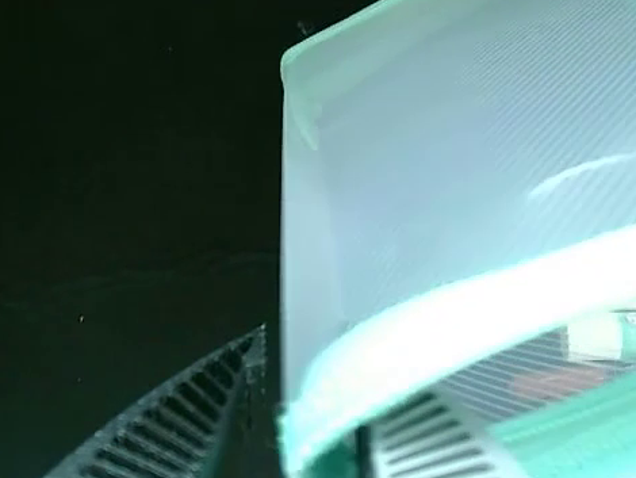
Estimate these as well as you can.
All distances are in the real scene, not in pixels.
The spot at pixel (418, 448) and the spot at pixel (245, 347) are 0.049 m apart.
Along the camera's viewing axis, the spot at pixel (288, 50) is 0.246 m out.
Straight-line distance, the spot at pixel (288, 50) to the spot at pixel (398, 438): 0.185 m.
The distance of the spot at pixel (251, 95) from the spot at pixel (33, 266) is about 0.116 m.
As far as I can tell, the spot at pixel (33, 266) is 0.258 m from the camera.
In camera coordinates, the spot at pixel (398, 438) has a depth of 0.096 m.
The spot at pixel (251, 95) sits 0.248 m from the camera.
